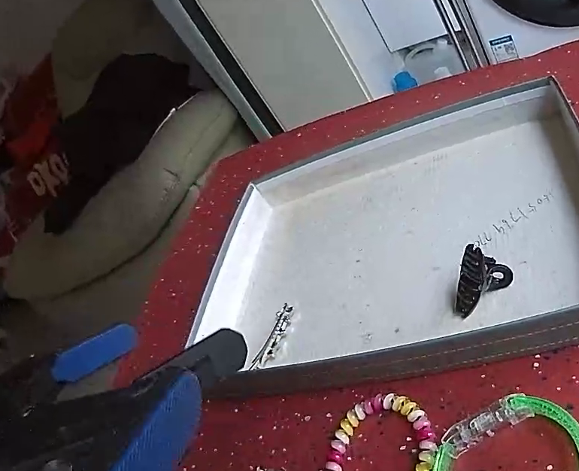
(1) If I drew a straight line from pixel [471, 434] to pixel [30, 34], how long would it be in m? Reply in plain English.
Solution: The distance of pixel [471, 434] from pixel [30, 34] is about 2.850 metres.
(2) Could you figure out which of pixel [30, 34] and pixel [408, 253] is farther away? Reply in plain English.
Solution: Comparing pixel [408, 253] and pixel [30, 34], the more distant object is pixel [30, 34].
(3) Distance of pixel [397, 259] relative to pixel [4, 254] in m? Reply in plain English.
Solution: The actual distance between pixel [4, 254] and pixel [397, 259] is close to 2.522 metres.
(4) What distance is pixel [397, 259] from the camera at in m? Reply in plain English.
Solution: The camera is separated from pixel [397, 259] by 0.310 metres.
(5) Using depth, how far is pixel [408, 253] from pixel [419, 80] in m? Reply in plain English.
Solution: The distance of pixel [408, 253] from pixel [419, 80] is about 1.047 metres.
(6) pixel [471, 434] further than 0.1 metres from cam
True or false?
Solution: true
